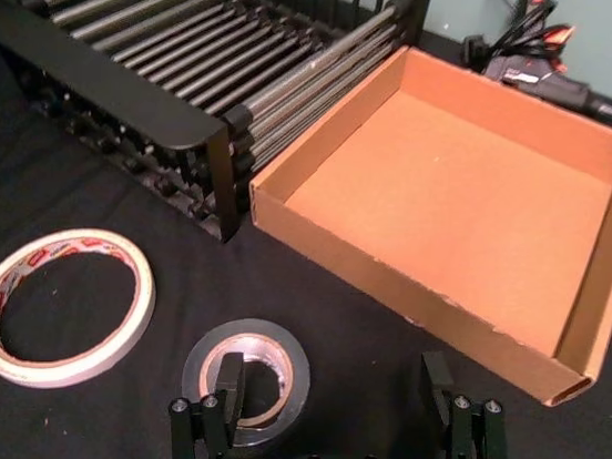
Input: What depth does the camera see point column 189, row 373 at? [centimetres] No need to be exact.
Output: 20 centimetres
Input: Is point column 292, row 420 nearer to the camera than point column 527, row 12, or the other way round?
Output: Point column 292, row 420
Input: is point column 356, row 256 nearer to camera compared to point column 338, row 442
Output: No
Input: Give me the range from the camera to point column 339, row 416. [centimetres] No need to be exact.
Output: 22 centimetres
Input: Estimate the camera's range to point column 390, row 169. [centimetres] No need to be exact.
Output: 32 centimetres
